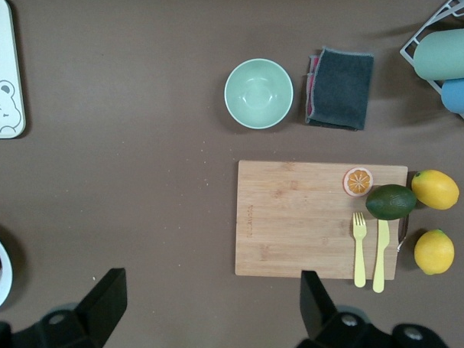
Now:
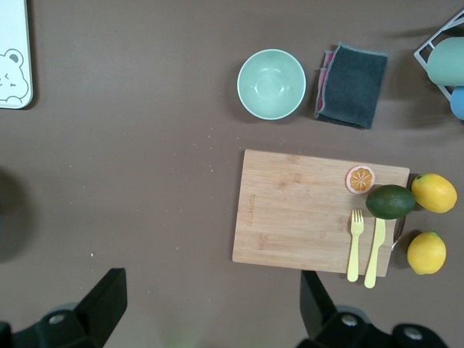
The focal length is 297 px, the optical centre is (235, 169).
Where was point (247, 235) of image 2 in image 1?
[248, 247]
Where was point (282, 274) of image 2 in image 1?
[287, 285]
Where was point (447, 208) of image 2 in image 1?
[450, 204]
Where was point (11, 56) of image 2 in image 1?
[2, 88]
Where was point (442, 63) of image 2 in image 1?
[428, 58]
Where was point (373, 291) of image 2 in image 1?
[382, 295]
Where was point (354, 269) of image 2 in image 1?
[361, 274]
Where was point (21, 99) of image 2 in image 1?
[14, 128]
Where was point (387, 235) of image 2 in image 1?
[392, 237]
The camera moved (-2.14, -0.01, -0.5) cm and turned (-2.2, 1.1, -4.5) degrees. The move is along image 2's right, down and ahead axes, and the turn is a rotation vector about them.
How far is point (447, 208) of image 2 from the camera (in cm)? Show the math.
In image 1: (450, 204)
Lens distortion: small
With the camera's turn undone = (450, 204) rotated by (2.2, -1.1, 4.5) degrees = (438, 208)
Disparity in x = 438 − 447 = -9 px, too small to triangulate
Depth ≈ 55.8 cm
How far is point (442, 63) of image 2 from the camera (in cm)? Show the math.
In image 1: (428, 58)
Lens distortion: small
With the camera's turn undone = (428, 58) rotated by (2.2, -1.1, 4.5) degrees = (431, 62)
Disparity in x = 431 − 442 = -11 px
Pixels from centre = 431 − 235 = 196 px
Depth = (focal length × move right − pixels from centre × move ahead) / disparity = (297 × (-2.14) − 196 × (-0.5)) / (-11) = (-635.58 − (-98)) / (-11) = -537.58 / (-11) = 48.9 cm
